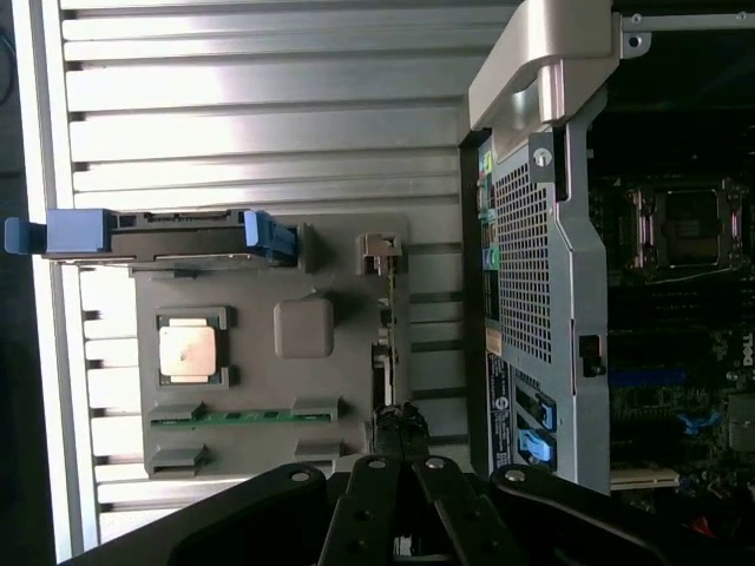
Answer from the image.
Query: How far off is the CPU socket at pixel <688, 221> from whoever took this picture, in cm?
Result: I'd say 36.2 centimeters.
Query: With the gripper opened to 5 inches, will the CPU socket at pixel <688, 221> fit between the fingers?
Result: yep
